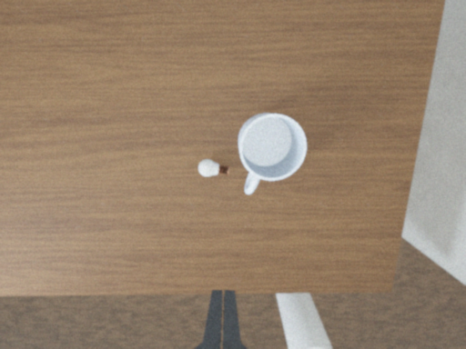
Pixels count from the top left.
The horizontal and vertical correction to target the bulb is 0.023 meters left and 0.020 meters up.
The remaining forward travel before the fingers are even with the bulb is 0.256 meters.
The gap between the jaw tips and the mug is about 0.288 meters.
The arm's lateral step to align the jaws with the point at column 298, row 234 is 0.129 meters right.
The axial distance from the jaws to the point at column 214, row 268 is 0.282 meters.
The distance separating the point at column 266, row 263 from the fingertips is 0.335 meters.
